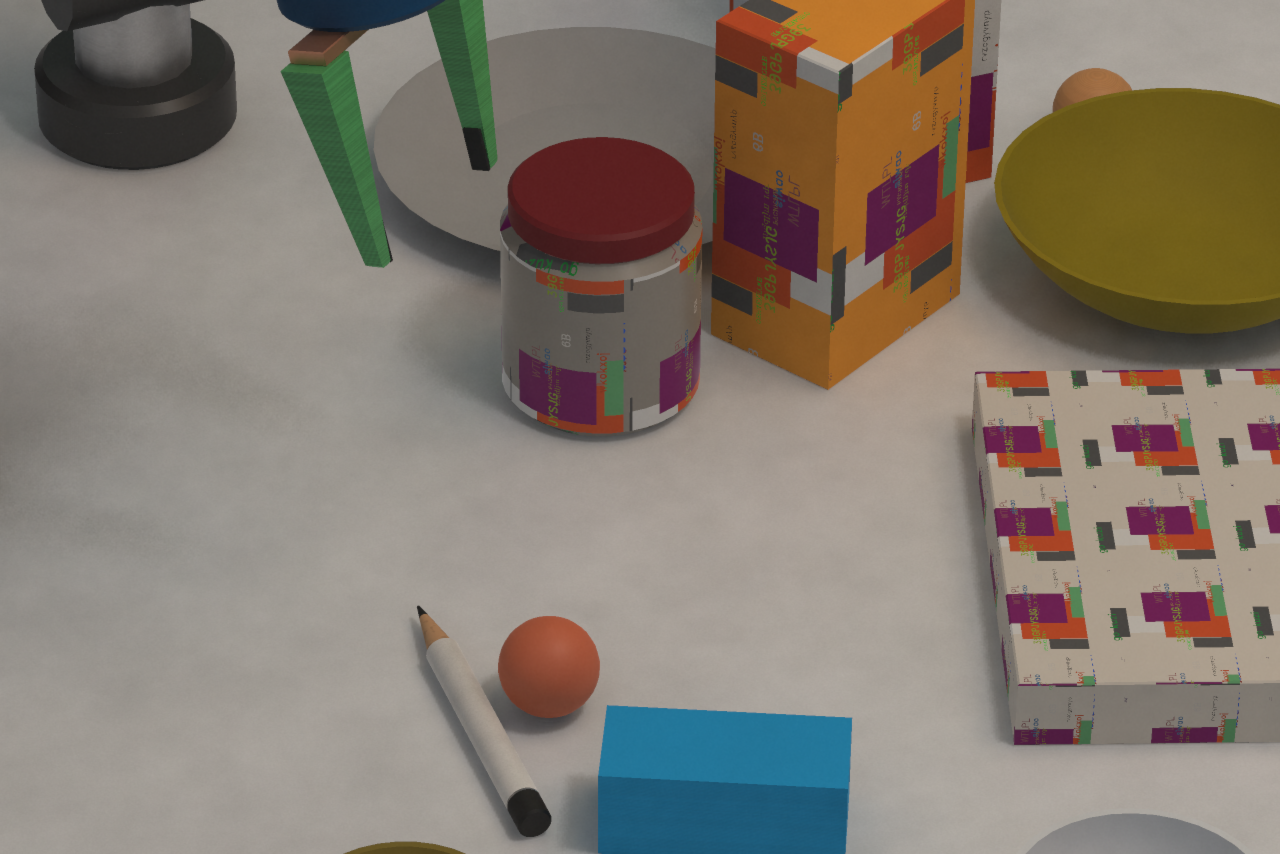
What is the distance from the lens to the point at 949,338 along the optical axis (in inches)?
86.33

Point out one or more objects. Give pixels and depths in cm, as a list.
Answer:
- jar (601, 286): 207.8 cm
- bowl (1153, 206): 226.8 cm

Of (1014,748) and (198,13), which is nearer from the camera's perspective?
(1014,748)

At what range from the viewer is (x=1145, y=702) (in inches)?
76.90

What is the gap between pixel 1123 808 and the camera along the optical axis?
1.873 metres

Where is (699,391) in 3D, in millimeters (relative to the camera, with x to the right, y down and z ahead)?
(26, -15, 2159)

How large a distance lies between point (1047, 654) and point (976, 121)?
1.277ft

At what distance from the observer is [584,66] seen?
2.352 m

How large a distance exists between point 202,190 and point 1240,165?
478mm

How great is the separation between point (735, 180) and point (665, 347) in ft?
0.272

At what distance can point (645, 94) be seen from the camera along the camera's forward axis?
7.682ft

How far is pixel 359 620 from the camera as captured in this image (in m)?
2.028

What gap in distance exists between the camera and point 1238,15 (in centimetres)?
241.6

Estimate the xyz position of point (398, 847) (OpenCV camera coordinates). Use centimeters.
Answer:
(-9.2, 16.0, 188.7)

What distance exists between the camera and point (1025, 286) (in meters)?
2.226

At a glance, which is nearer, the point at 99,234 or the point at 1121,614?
the point at 1121,614

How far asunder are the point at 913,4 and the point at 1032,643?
304mm

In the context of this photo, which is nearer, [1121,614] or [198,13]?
[1121,614]
